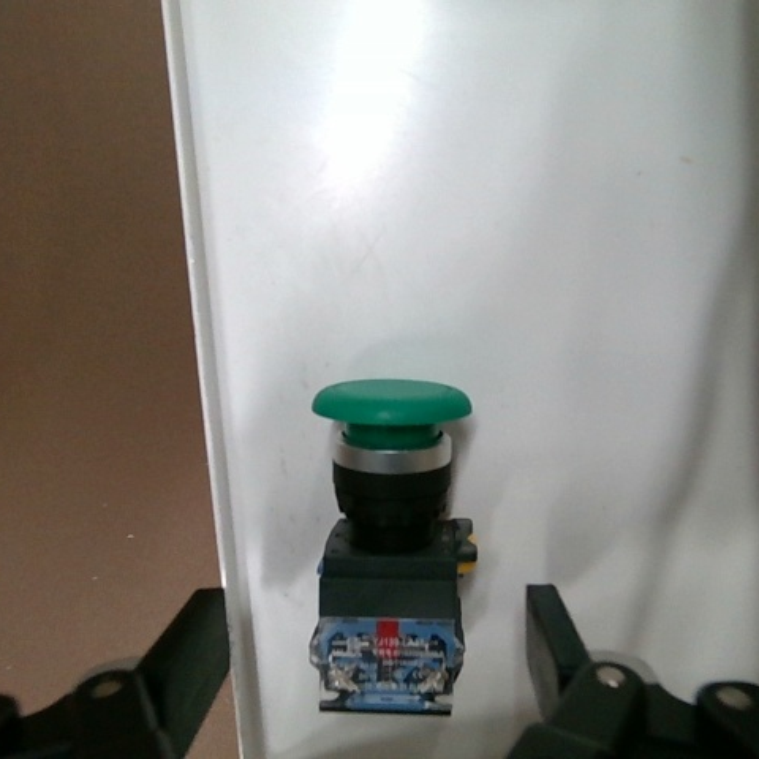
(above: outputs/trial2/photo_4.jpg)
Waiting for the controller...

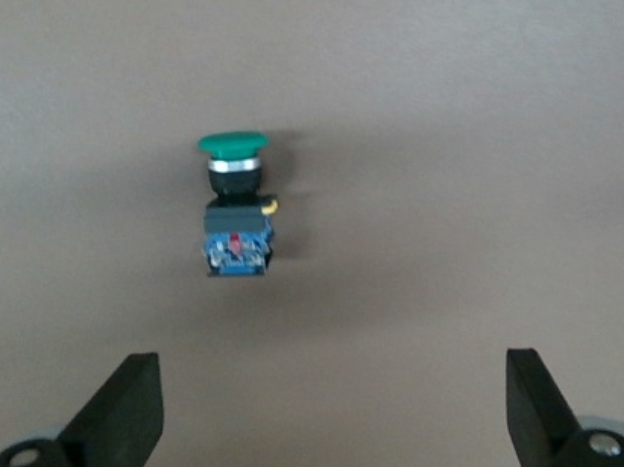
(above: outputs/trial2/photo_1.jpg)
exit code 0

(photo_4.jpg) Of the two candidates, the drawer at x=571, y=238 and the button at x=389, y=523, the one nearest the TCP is the button.
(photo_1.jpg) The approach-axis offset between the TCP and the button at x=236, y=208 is 0.16 metres.
